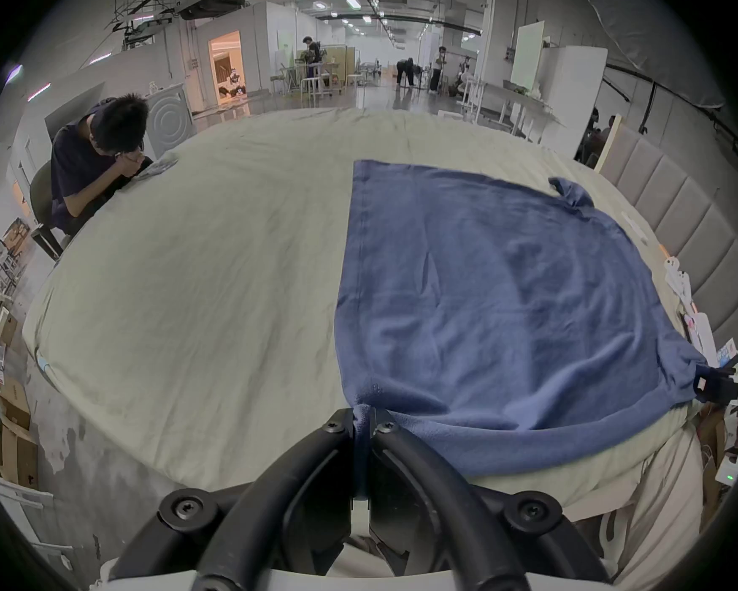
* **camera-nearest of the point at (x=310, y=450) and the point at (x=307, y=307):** the point at (x=310, y=450)
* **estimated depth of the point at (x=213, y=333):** 0.19 metres
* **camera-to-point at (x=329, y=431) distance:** 0.08 metres
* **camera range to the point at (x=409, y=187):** 0.35 metres
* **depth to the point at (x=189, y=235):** 0.27 metres
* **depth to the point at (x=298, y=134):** 0.53 metres
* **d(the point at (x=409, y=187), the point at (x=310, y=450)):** 0.36 metres
